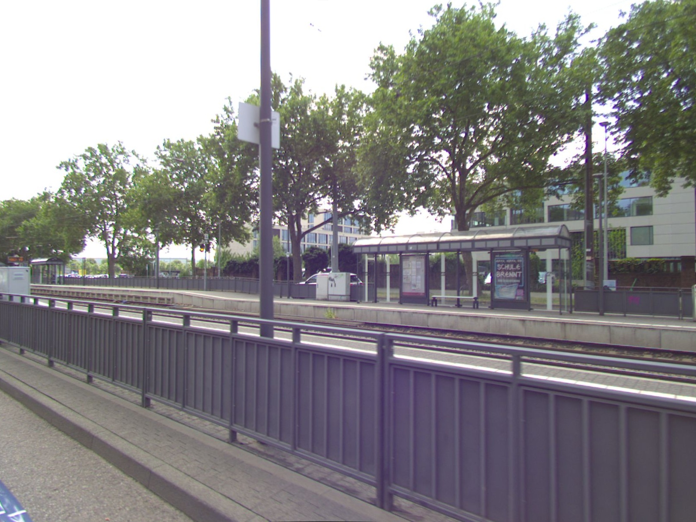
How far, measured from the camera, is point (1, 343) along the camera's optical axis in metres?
7.45

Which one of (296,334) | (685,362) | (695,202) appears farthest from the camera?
(695,202)

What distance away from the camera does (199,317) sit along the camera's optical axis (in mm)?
18156

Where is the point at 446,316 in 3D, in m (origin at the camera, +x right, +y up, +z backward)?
(3.28, -1.78, -14.71)

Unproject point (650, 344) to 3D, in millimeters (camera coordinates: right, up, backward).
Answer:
(7085, -1908, -10561)

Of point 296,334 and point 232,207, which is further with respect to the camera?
point 232,207

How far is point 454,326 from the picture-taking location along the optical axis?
13590mm

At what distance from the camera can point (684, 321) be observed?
1361cm

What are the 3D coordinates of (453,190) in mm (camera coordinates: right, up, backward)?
(6405, 4202, -26958)

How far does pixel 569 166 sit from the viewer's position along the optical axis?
25.2m

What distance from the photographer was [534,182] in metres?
24.9

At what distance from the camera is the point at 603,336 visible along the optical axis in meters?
11.1

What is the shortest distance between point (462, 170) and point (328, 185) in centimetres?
1101

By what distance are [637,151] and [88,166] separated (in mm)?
59945

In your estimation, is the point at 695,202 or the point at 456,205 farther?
the point at 695,202

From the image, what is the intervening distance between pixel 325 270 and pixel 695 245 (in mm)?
45469

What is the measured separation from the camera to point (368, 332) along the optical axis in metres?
14.3

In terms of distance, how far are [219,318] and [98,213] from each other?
46681mm

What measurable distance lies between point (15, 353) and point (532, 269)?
15.7 metres

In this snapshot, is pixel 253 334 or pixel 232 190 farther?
pixel 232 190

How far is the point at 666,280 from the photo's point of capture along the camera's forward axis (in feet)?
94.8

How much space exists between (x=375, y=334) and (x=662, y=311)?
9120 millimetres

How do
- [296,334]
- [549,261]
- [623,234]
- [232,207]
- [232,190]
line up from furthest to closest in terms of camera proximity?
1. [623,234]
2. [232,207]
3. [232,190]
4. [549,261]
5. [296,334]
